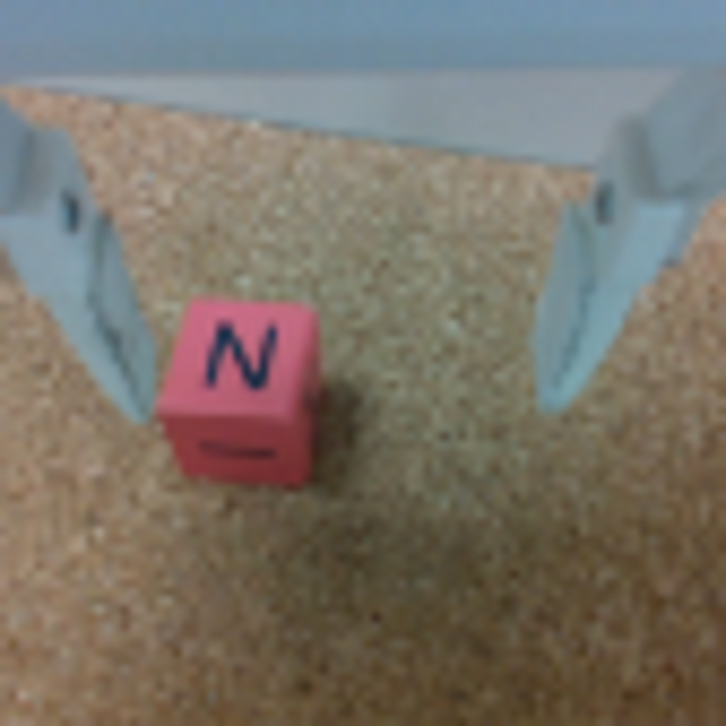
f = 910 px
**Question:** how far between the surface at (410, 315) and the surface at (194, 272)
Reply in plain English.
**Answer:** The distance from the surface at (410, 315) to the surface at (194, 272) is 7.1cm.

**Question:** Can you measure the surface at (56, 617) to the surface at (168, 159)? Reply in plain English.
**Answer:** The segment joining the surface at (56, 617) and the surface at (168, 159) has a length of 16.4cm.

**Question:** which one closer to camera, the surface at (280, 401) or the surface at (168, 159)? Reply in plain English.
**Answer:** Of the surface at (280, 401) and the surface at (168, 159), the shallower in depth is the surface at (280, 401).

**Question:** Quick sanity check: the surface at (410, 315) more than 50cm out from the camera? (Y/N)
**Answer:** N

**Question:** Estimate how far from the lens the surface at (194, 272) is. Reply in plain English.
**Answer:** The camera is separated from the surface at (194, 272) by 29.1cm.

**Question:** Give me the depth of the surface at (592, 419). Reply in plain English.
**Answer:** From the lens, the surface at (592, 419) is about 25.8cm away.

**Question:** Would the surface at (393, 600) be more than 9cm from the camera in this shot? (Y/N)
**Answer:** Y

**Question:** I want to know how far the surface at (56, 617) is from the camera. Reply in plain English.
**Answer:** The range from the camera to the surface at (56, 617) is 22.7cm.

